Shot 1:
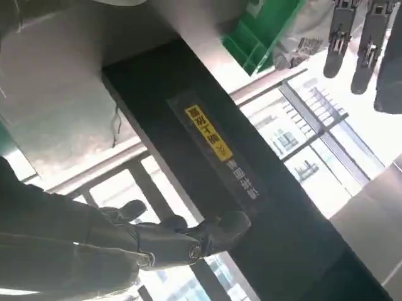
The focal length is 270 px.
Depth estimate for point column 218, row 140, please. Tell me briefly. Depth: 38.3 centimeters.
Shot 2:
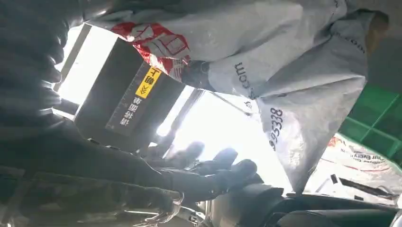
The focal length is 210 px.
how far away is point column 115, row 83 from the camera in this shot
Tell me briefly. 34.8 centimeters, roughly.
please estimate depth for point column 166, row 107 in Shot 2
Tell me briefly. The depth is 39.5 centimeters.
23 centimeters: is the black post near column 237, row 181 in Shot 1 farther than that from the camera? Yes
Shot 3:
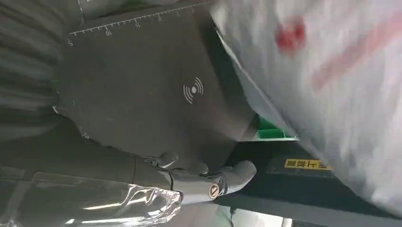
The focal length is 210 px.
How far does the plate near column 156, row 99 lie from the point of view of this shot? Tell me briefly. I'd say 30.2 centimeters.
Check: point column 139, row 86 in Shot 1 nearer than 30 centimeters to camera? No
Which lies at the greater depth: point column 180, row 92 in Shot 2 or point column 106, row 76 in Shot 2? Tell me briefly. Point column 180, row 92 in Shot 2 is more distant.
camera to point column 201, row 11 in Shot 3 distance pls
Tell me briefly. About 41.3 centimeters.
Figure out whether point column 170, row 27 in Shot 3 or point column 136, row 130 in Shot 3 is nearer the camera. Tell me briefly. Should be point column 136, row 130 in Shot 3.
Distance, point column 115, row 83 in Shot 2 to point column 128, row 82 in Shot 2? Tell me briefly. It's about 2.1 centimeters.
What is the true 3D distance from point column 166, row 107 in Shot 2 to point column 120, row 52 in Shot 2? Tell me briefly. Somewhere around 12.4 centimeters.
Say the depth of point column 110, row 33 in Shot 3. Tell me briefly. Looks like 25.7 centimeters.
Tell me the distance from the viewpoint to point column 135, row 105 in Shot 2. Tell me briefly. I'd estimate 37.2 centimeters.
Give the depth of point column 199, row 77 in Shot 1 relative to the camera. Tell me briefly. Around 41.9 centimeters.
